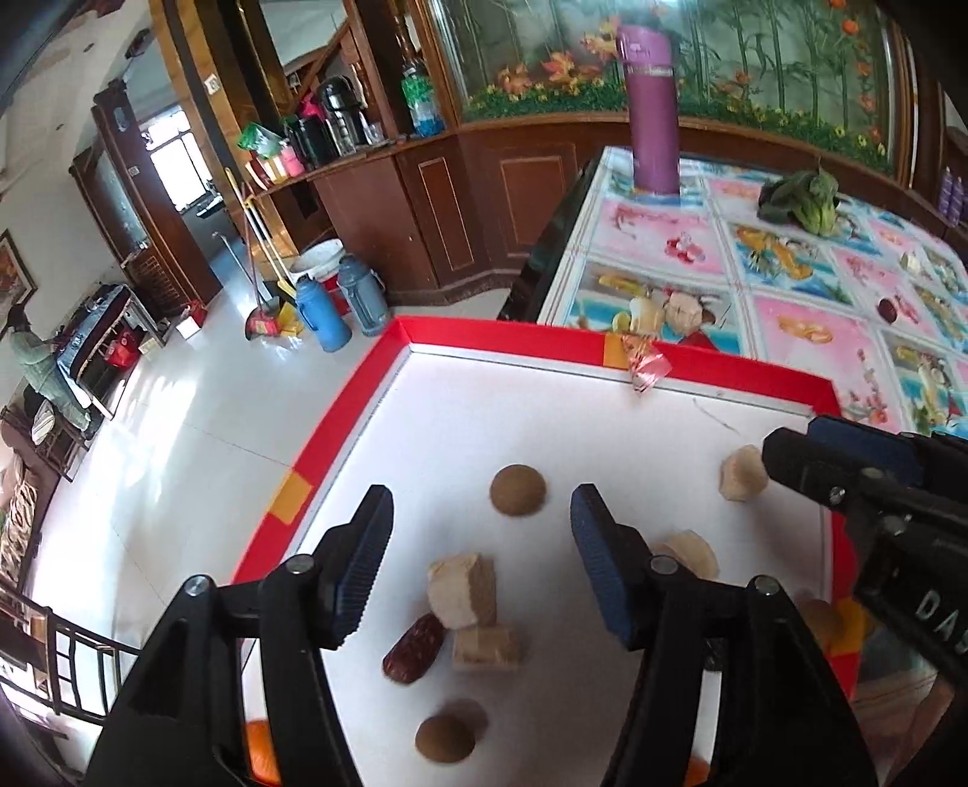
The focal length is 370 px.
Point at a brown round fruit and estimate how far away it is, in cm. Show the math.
Pixel: (519, 490)
Opposite edges: (490, 490), (546, 490)
Size in pixels = 546 - 490 = 56 px
True size ≈ 2.5 cm
Distance = focal length · true size / size in pixels = 370 · 2.5 / 56 = 16.5 cm
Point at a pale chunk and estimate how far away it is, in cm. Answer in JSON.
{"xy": [461, 580], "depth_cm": 11.5}
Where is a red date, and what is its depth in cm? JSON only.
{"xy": [415, 651], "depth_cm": 11.2}
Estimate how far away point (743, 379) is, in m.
0.156
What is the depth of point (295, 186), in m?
1.486
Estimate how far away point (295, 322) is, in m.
1.778
